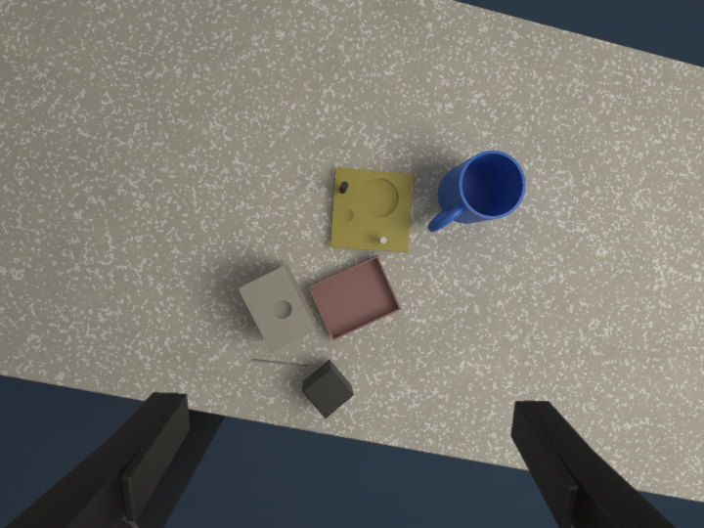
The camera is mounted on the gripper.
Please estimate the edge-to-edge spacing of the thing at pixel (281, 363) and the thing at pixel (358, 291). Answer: ~0.041 metres.
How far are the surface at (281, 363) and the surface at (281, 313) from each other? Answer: ~0.090 metres.
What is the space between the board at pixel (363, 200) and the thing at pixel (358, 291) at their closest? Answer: ~0.006 metres.
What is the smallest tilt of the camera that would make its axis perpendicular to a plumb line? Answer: ~85 deg.
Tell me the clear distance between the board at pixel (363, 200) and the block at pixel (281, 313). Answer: ~0.053 metres.
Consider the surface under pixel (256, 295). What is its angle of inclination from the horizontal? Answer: ~0 deg.
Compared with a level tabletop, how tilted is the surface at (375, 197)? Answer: ~0 deg.
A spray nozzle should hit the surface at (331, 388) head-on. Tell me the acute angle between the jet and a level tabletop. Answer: ~90 deg.
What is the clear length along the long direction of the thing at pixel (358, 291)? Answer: ~0.083 metres.
